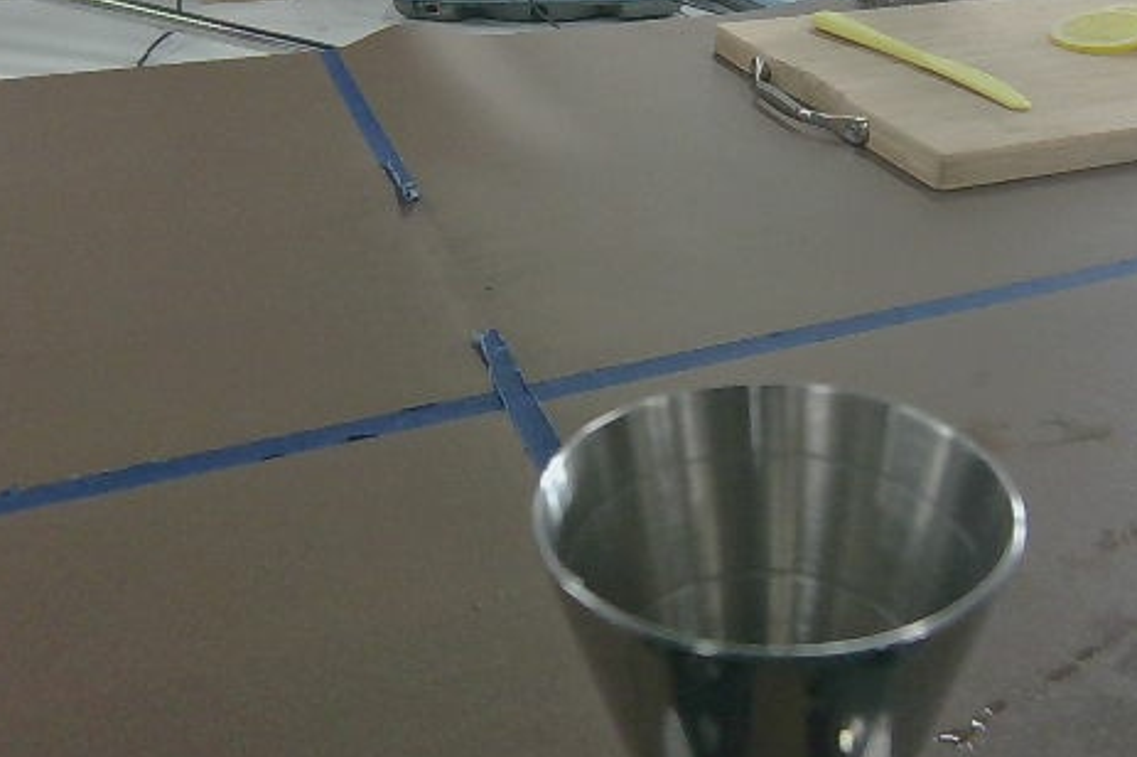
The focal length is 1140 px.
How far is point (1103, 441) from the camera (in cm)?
33.0
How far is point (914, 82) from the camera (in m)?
0.58
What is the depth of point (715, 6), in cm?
121.2
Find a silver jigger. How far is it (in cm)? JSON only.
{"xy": [779, 559], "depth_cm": 19.7}
